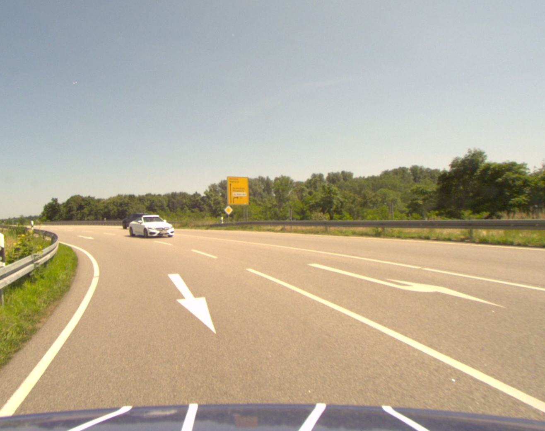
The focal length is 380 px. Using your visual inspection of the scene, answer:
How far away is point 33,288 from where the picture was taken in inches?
274

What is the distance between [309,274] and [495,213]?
26.4 meters

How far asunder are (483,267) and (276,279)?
16.0ft

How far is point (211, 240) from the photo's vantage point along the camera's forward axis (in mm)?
20971

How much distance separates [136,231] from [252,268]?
15800 mm

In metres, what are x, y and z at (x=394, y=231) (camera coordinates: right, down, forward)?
(5.83, 0.79, 20.90)

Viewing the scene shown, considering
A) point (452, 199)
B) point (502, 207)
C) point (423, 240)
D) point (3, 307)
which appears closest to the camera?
point (3, 307)

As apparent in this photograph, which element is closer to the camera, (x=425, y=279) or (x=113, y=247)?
(x=425, y=279)

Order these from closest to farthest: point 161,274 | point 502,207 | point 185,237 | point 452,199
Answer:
1. point 161,274
2. point 185,237
3. point 502,207
4. point 452,199

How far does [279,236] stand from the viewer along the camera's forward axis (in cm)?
2245

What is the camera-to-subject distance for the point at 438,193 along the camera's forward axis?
38024 mm

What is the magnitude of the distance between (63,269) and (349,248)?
10.2 metres

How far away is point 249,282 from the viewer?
340 inches

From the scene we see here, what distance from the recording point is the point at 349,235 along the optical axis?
1931 centimetres

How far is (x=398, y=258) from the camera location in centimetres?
1214

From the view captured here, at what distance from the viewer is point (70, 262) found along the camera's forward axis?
11613mm

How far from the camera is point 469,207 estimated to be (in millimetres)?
38132

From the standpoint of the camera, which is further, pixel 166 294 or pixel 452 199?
pixel 452 199

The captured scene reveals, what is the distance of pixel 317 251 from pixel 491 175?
23.5 m

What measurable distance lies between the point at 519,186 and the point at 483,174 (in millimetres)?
2291

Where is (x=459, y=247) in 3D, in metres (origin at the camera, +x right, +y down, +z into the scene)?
(5.94, 1.07, 14.18)

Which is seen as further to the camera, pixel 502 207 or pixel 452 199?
pixel 452 199

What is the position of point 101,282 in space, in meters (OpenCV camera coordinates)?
(-4.32, 1.67, 8.75)
